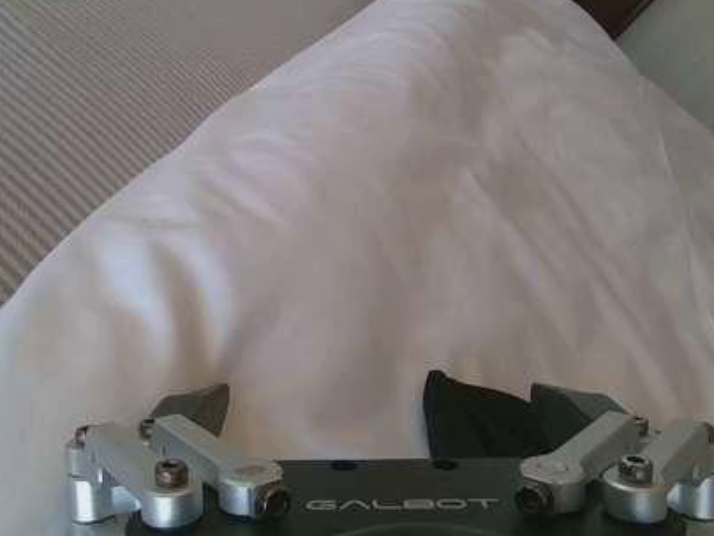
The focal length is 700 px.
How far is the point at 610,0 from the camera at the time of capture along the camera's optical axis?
8.362ft

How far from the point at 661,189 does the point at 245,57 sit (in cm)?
43.8

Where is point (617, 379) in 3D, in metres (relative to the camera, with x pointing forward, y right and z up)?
(0.358, 0.132, -0.057)

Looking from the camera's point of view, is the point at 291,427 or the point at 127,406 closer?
the point at 127,406

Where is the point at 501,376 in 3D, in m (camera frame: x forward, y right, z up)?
(0.300, 0.062, -0.046)

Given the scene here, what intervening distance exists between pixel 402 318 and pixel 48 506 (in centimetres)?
16.0

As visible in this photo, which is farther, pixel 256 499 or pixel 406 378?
pixel 406 378

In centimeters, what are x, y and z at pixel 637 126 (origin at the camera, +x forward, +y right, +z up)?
(79.0, 31.9, 16.2)

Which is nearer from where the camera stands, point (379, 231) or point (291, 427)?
point (291, 427)

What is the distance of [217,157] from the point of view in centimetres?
34.0

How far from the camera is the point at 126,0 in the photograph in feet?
2.131

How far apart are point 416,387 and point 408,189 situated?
0.123 m

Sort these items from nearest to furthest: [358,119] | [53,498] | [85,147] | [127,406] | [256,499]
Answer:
[256,499] < [53,498] < [127,406] < [358,119] < [85,147]

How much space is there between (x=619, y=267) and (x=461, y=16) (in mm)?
355

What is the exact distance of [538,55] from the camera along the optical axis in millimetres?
782

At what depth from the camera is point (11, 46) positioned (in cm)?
50.6

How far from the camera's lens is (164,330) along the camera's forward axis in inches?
8.40

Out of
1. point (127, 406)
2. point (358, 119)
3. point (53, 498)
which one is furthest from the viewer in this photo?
point (358, 119)

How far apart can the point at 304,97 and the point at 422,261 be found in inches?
6.42

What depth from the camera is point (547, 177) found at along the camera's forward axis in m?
0.523

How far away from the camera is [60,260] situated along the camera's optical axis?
0.833 ft

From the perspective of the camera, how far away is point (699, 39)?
2954 mm

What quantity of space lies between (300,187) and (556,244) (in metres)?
0.194
